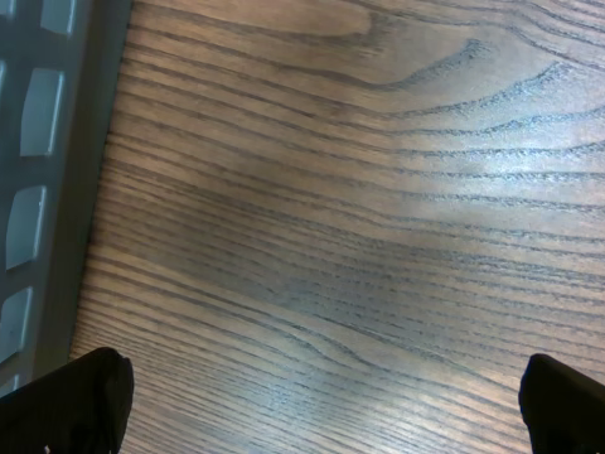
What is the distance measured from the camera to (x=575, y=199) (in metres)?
0.147

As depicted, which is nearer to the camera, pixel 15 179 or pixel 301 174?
pixel 15 179

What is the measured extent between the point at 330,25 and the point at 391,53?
0.025 meters

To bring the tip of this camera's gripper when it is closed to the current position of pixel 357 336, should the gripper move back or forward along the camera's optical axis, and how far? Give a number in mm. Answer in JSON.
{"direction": "forward", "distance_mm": 79}

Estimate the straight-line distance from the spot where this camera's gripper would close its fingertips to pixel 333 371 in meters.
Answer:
0.090

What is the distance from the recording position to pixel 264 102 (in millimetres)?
162

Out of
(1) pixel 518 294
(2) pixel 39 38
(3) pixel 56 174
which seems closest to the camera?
(2) pixel 39 38

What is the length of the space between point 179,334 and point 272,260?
0.059 metres

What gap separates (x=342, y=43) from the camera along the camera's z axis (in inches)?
5.99

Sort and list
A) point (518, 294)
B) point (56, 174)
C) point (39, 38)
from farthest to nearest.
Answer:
1. point (518, 294)
2. point (56, 174)
3. point (39, 38)

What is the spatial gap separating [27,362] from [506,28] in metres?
0.212

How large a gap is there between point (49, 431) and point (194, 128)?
0.405ft

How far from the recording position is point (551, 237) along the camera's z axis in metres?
0.151

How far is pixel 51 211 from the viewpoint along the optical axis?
0.141m

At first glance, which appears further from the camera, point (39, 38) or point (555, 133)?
point (555, 133)

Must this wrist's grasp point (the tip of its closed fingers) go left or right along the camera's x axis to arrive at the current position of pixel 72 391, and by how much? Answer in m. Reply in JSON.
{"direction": "left", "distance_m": 0.047}

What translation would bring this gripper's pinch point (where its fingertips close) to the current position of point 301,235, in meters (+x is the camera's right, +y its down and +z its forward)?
(-0.003, -0.031, 0.075)

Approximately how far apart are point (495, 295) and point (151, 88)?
0.162 m

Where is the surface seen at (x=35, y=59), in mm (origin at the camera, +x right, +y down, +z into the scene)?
(-72, -45, 114)

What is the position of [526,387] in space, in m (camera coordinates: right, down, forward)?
(0.052, 0.037, 0.092)

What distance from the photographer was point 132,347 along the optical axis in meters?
0.198

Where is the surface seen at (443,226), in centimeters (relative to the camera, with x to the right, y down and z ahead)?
(5.5, 0.0, 15.8)

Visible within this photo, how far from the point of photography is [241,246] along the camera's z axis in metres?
0.176

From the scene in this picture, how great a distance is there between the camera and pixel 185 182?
17.5cm

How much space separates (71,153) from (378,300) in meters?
0.129

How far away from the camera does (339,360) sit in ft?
0.584
